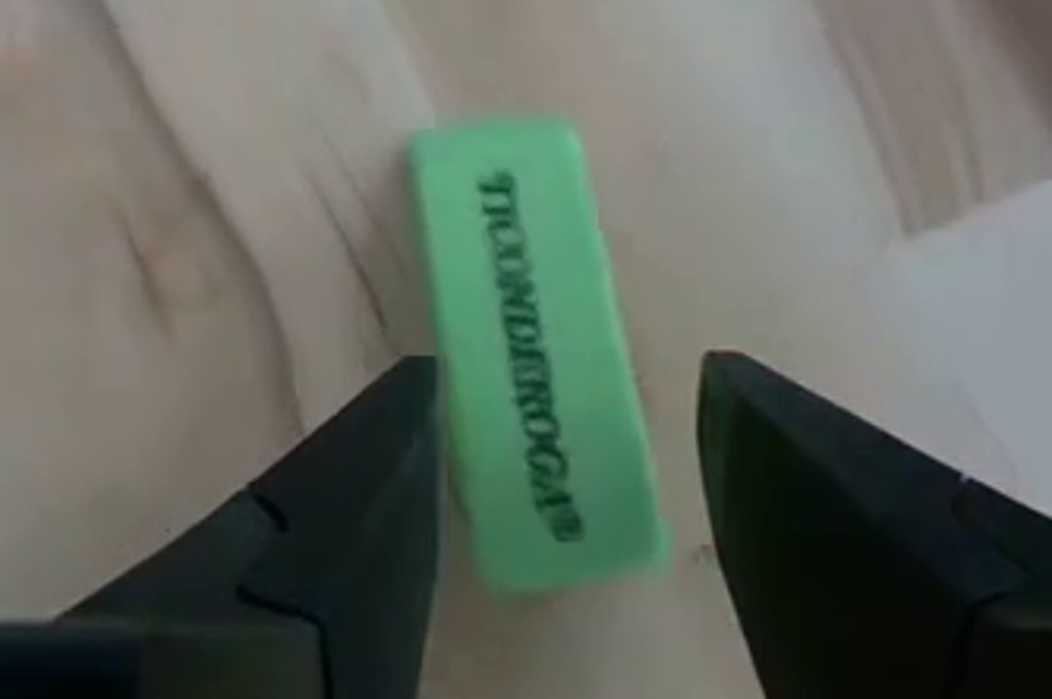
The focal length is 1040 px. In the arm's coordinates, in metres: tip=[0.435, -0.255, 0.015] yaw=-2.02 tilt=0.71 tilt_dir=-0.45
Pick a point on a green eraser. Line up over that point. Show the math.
Green eraser: at (537, 401)
Spot straight below the gripper: (586, 422)
Offset right in the image ≈ -0.005 m
Offset up in the image ≈ 0.002 m
Image right, in the arm's axes = (cos(yaw), sin(yaw)) = (cos(-2.02), sin(-2.02)) = (-0.434, -0.901)
Image up, in the arm's axes = (-sin(yaw), cos(yaw)) = (0.901, -0.434)
Move = offset right * image right + offset up * image up = -0.005 * (-0.434, -0.901) + 0.002 * (0.901, -0.434) = (0.004, 0.004) m
Target = tip + move = (0.435, -0.255) + (0.004, 0.004) = (0.439, -0.251) m
Distance to move = sqrt(0.004^2 + 0.004^2) = 0.006 m
Lined up already (within 0.02 m)? 0.006 < 0.02, so yes
